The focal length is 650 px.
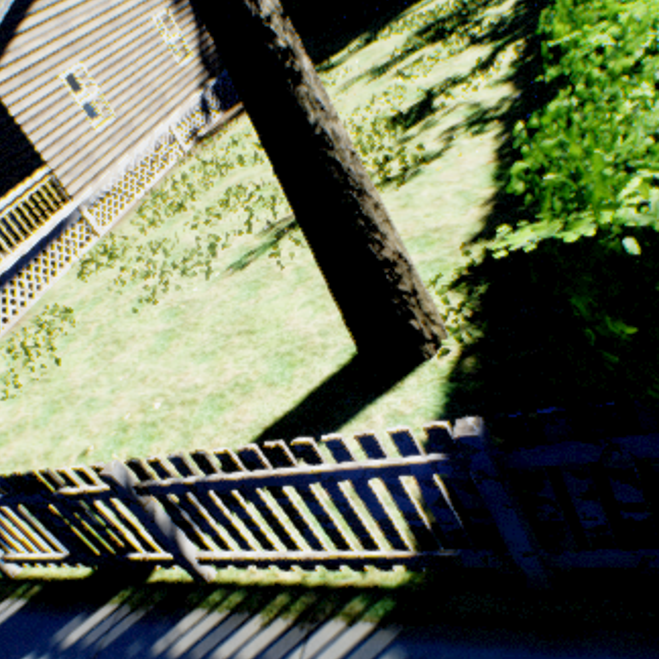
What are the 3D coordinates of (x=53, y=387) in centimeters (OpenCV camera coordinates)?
(-422, 89, 955)

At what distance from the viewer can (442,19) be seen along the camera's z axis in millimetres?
17386

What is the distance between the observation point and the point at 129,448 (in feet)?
23.2

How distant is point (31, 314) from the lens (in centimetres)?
1346

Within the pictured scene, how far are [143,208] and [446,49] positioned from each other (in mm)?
8010

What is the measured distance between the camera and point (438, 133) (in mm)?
10641

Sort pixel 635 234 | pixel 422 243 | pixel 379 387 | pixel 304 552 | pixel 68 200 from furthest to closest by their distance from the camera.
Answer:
pixel 68 200 → pixel 422 243 → pixel 379 387 → pixel 304 552 → pixel 635 234

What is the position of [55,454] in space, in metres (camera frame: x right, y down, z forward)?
(-3.41, 1.56, 7.76)

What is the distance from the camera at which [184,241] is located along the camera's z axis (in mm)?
12479

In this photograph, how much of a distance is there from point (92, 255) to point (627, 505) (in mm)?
13889

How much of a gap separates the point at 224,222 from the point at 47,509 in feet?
26.0

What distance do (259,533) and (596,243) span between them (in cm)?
290

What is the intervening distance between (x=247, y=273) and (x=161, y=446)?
11.6 feet

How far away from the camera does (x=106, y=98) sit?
1723 cm

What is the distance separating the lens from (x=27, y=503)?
5.01 m

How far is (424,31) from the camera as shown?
1714 cm

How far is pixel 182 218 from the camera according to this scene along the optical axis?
13866 mm

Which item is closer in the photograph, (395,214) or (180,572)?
(180,572)

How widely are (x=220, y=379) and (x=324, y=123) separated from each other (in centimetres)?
344

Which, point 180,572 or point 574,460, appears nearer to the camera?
point 574,460

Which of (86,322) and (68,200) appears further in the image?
(68,200)

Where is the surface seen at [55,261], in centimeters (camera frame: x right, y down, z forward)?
(-643, -157, 1480)

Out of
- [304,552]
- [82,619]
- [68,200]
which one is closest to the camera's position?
[304,552]
